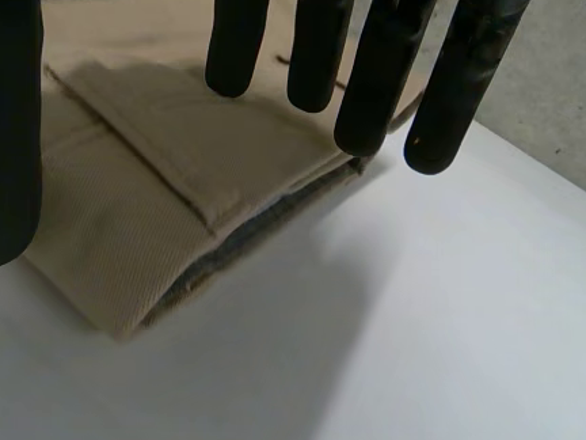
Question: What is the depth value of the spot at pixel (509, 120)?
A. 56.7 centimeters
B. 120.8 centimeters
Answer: A

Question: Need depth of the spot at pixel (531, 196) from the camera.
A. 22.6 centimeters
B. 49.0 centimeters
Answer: B

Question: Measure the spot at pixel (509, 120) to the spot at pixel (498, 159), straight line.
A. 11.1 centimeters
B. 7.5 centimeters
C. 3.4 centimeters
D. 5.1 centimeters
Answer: B

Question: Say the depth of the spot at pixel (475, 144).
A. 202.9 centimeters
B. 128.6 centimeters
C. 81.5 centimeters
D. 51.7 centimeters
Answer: D

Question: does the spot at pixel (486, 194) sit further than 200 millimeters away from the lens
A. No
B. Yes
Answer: B

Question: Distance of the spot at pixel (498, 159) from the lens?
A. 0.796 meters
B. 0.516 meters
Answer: B

